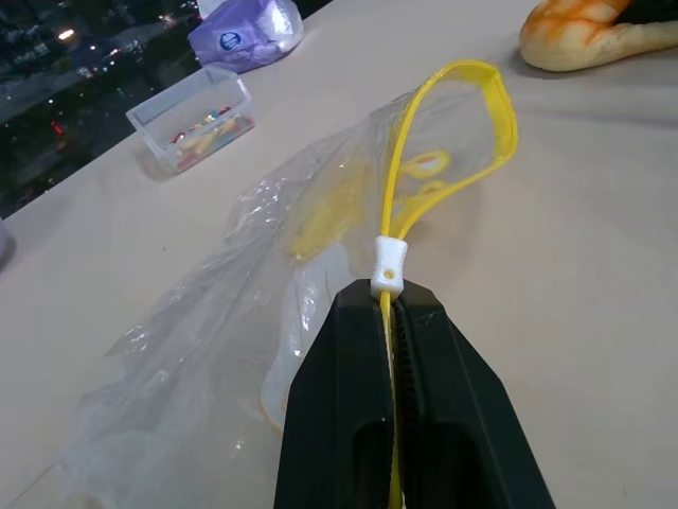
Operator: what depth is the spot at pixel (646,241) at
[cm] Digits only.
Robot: 15.3
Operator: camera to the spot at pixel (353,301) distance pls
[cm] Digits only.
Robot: 8.5
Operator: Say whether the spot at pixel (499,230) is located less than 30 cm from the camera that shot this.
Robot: Yep.
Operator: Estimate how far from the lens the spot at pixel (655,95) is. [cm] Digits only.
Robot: 21.1
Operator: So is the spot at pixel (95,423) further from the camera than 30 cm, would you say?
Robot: Nope.
